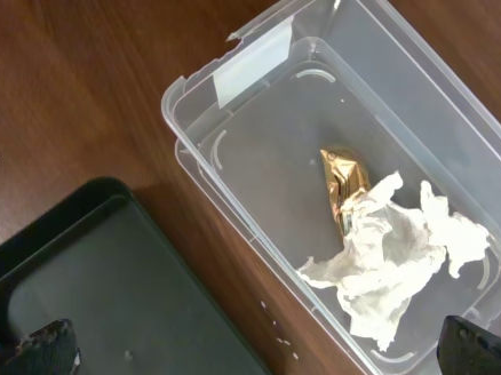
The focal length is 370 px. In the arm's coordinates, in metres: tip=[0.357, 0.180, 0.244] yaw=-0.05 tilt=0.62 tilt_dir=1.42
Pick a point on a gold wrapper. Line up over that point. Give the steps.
Gold wrapper: pixel (346, 173)
Going straight down, the gripper lands at: (241, 285)
Offset right in the picture ≈ 0.090 m
Offset up in the picture ≈ 0.102 m
Picture right, in the arm's axes = (cos(yaw), sin(yaw)) = (cos(-0.05), sin(-0.05)) = (0.999, -0.050)
Picture up, in the arm's axes = (-sin(yaw), cos(yaw)) = (0.050, 0.999)
Move = offset right × picture right + offset up × picture up = 0.090 × (0.999, -0.050) + 0.102 × (0.050, 0.999) = (0.095, 0.097) m
Target = tip + move = (0.357, 0.180) + (0.095, 0.097) = (0.452, 0.277) m
Distance to move = √(0.095² + 0.097²) = 0.136 m
Lined up before moving (within 0.02 m)? 0.136 ≥ 0.02, so no
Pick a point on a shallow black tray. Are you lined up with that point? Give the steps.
Shallow black tray: pixel (89, 268)
Going straight down, the gripper lands at: (241, 285)
Offset right in the picture ≈ -0.139 m
Offset up in the picture ≈ 0.014 m
Picture right, in the arm's axes = (cos(yaw), sin(yaw)) = (cos(-0.05), sin(-0.05)) = (0.999, -0.050)
Picture up, in the arm's axes = (-sin(yaw), cos(yaw)) = (0.050, 0.999)
Move = offset right × picture right + offset up × picture up = -0.139 × (0.999, -0.050) + 0.014 × (0.050, 0.999) = (-0.138, 0.021) m
Target = tip + move = (0.357, 0.180) + (-0.138, 0.021) = (0.219, 0.201) m
Distance to move = √((-0.138)² + 0.021²) = 0.140 m
Lined up (within 0.02 m)? 0.140 ≥ 0.02, so no
